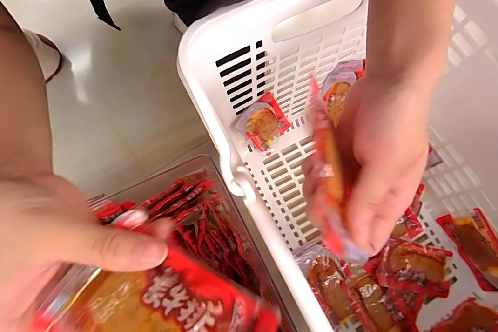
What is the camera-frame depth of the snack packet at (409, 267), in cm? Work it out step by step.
Edges: (376, 269), (450, 285)
Real span across the view ≈ 10.5 cm
Apparent span = √((450 - 376)² + (285 - 269)²) = 76 px
Focal length ≈ 260 px
Depth = focal length · real span / apparent span = 260 · 10.5 / 76 = 35.9 cm
